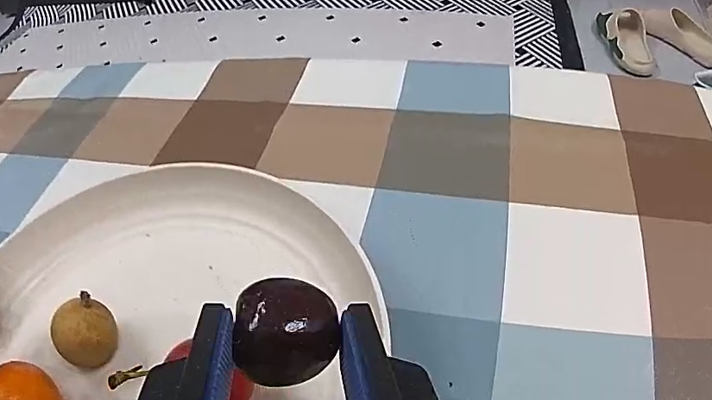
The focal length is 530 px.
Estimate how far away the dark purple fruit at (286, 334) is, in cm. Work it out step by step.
Physical size ≈ 2.6 cm
Opposite edges: (286, 278), (286, 386)
Size in pixels = 386 - 278 = 108 px
Distance = focal length · physical size / size in pixels = 530 · 2.6 / 108 = 12.8 cm
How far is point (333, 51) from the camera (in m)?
1.216
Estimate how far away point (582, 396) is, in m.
0.161
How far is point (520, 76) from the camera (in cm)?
29.6
